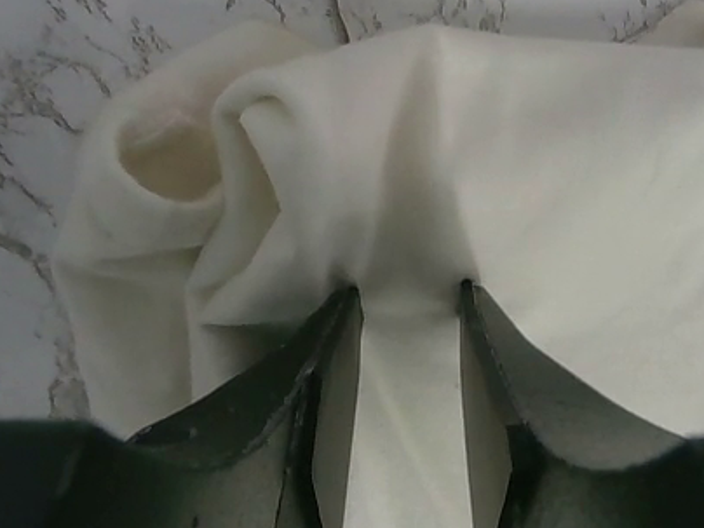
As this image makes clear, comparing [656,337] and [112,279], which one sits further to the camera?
[656,337]

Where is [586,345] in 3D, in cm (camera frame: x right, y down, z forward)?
(6.3, 2.2, 18.0)

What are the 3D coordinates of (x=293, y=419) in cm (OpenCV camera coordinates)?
(-0.7, 1.8, 8.2)

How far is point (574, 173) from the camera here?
149mm

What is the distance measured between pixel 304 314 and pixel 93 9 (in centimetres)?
6.7

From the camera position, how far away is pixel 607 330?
0.180m

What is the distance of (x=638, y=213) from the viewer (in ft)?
0.536

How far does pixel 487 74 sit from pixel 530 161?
0.022 m

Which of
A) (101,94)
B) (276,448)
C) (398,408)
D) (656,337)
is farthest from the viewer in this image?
(656,337)

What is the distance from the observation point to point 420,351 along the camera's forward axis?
0.519 feet

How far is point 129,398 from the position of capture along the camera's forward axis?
0.138 m

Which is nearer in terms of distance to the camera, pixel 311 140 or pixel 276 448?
pixel 276 448

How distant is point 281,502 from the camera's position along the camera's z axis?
0.066m

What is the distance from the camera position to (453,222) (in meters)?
0.141

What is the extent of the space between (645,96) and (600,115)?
0.045 feet

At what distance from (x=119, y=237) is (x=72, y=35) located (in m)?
0.034

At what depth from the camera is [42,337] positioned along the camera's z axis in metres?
0.128

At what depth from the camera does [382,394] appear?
160mm

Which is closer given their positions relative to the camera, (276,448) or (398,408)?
(276,448)

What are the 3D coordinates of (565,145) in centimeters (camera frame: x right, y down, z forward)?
(4.7, -2.6, 14.5)

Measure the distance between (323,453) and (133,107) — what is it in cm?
6.4

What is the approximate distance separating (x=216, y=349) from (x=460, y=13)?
8.7cm

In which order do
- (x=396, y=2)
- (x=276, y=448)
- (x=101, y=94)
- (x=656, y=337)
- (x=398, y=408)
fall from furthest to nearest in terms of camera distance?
(x=656, y=337)
(x=398, y=408)
(x=396, y=2)
(x=101, y=94)
(x=276, y=448)
